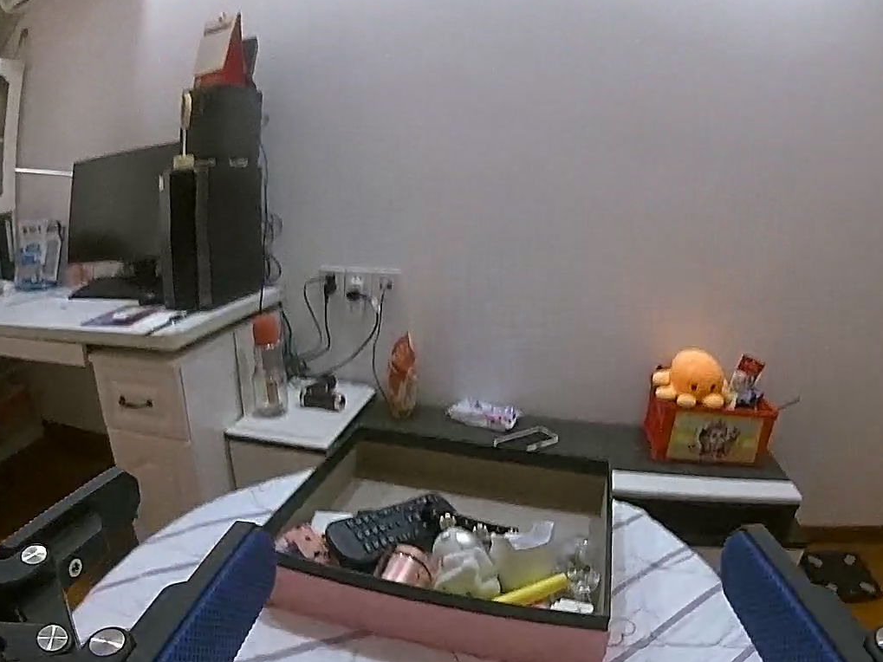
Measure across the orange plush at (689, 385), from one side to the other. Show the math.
Physical size ≈ 15.2 cm
Edges: (689, 408), (691, 348)
Size in the image = sqrt((691 - 689)^2 + (408 - 348)^2) = 60 px
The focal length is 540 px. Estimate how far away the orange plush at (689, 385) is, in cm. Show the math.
Depth = focal length * physical size / size in the image = 540 * 15.2 / 60 = 136.8 cm
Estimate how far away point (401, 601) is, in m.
0.356
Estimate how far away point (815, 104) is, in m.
1.183
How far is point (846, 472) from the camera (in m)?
1.523
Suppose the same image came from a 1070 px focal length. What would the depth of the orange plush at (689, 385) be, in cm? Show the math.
Depth = focal length * physical size / size in the image = 1070 * 15.2 / 60 = 271.1 cm
